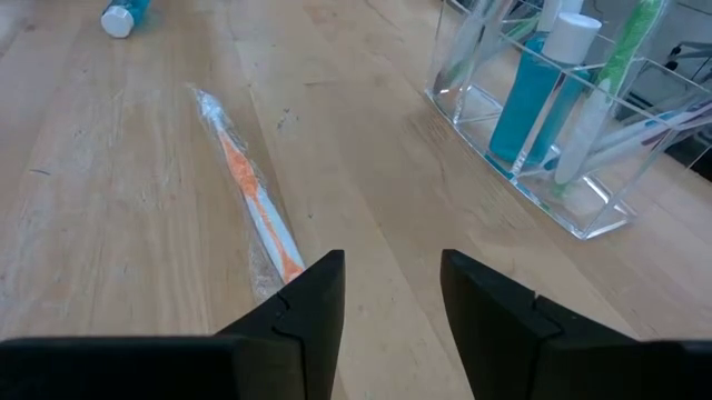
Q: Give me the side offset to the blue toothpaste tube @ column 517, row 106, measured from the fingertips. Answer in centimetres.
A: Centering the tool tip on the blue toothpaste tube @ column 517, row 106 calls for a sideways translation of 9 centimetres right.
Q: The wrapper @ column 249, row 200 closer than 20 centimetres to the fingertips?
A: Yes.
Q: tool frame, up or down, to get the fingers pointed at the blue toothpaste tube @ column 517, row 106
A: For pointing at the blue toothpaste tube @ column 517, row 106, the required vertical shift in the gripper's frame is up.
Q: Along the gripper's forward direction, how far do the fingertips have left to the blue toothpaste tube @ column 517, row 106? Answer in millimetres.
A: The axial distance from the jaws to the blue toothpaste tube @ column 517, row 106 is 140 millimetres.
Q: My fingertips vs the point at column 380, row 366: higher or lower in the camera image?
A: The fingertips are higher in the camera image.
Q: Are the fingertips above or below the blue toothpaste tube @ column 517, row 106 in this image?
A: The fingertips appear below the blue toothpaste tube @ column 517, row 106 in the image.
